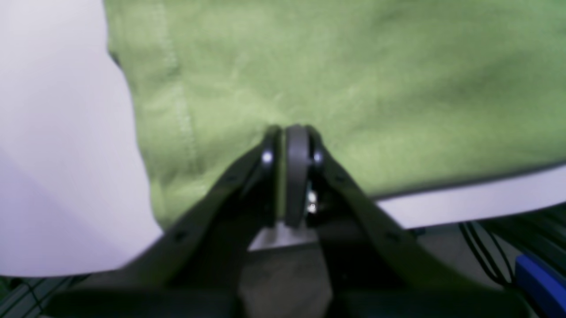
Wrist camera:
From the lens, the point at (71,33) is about 9 cm away.
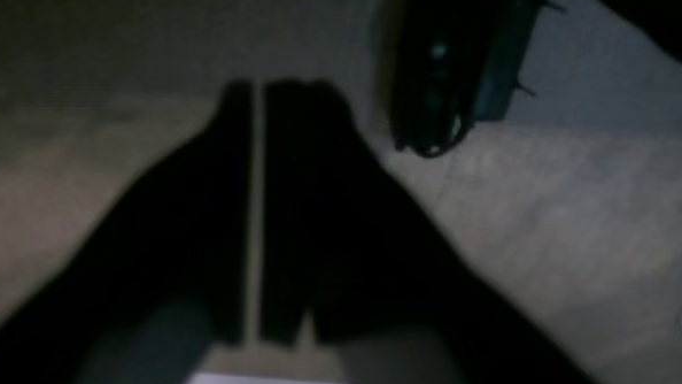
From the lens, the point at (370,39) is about 58 cm away.
